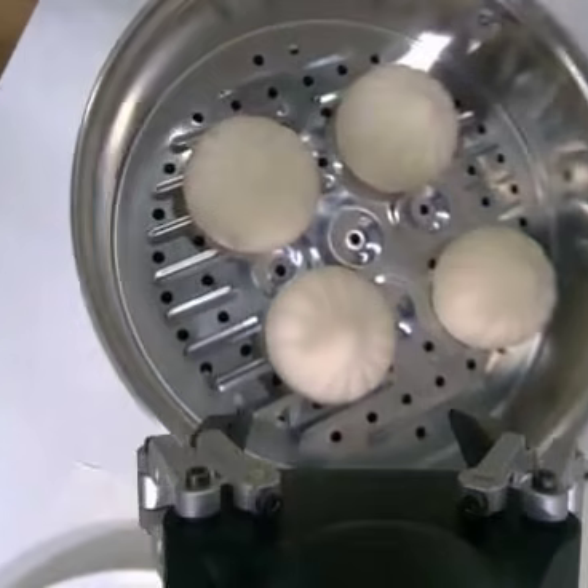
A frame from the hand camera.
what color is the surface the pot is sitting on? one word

white

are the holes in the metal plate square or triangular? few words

neither, they're round

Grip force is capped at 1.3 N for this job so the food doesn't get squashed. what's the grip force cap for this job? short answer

1.3 N

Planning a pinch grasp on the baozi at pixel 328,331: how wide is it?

2.7 inches

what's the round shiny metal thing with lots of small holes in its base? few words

a steamer pot

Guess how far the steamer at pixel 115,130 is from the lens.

Roughly 9.9 inches.

